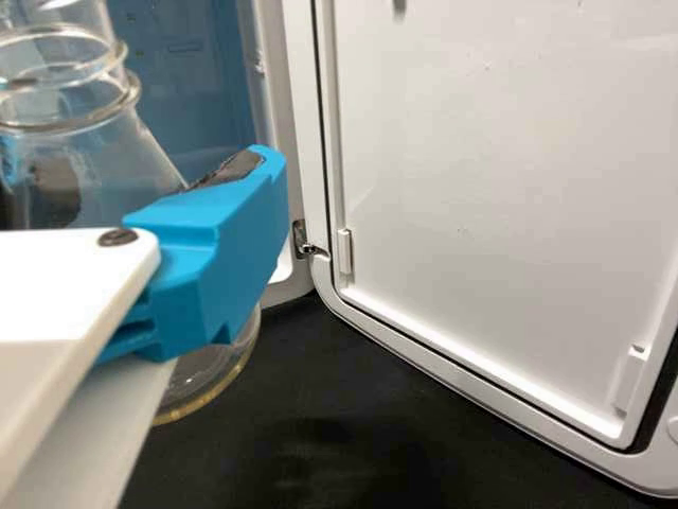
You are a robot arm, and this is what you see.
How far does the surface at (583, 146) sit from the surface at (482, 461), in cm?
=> 17.4 centimetres
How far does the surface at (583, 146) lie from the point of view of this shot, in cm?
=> 18.7 centimetres
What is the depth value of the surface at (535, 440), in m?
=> 0.266 metres
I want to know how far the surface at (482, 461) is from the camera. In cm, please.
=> 25.8 centimetres
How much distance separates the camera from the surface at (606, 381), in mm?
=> 216 millimetres
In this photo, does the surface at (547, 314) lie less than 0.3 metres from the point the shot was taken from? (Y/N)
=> Y
